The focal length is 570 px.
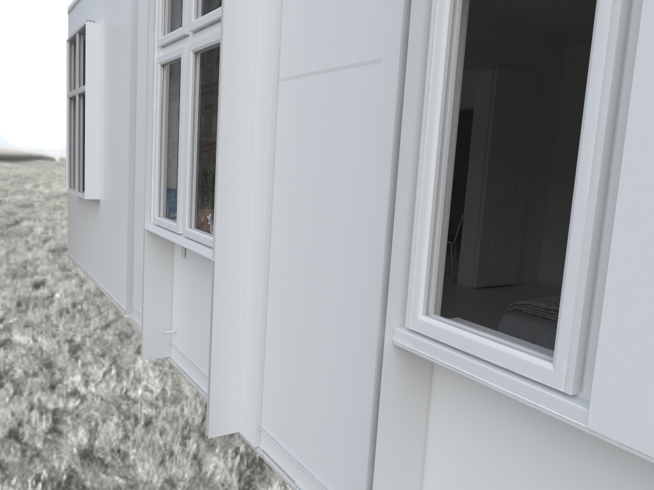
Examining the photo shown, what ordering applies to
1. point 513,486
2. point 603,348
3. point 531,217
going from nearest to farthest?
point 603,348 < point 513,486 < point 531,217

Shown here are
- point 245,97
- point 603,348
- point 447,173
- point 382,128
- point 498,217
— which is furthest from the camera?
point 498,217

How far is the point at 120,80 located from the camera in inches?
173

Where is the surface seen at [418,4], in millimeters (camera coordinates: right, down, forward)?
(213, -561, 1328)

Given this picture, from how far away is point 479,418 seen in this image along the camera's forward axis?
1399 millimetres

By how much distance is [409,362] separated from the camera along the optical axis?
1.48 metres

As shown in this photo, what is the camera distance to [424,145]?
53.1 inches

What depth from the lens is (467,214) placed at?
621 centimetres

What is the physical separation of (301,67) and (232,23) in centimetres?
41

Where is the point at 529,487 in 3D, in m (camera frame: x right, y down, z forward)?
(0.46, 0.55, 1.28)

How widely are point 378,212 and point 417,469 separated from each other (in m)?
0.74

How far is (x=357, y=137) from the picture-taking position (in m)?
1.81

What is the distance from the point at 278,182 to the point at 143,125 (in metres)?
2.03

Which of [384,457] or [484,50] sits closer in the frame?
[384,457]

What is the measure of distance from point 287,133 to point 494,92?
427cm

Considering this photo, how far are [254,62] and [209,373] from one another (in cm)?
134

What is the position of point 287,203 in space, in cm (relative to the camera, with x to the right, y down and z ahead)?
(-16, -15, 220)

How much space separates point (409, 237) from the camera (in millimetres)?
1422

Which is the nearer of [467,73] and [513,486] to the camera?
[513,486]

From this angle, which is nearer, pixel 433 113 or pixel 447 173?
pixel 433 113

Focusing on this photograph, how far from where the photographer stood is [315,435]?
2.05 meters

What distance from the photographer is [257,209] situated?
2363 millimetres

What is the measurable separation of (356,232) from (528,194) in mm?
5164
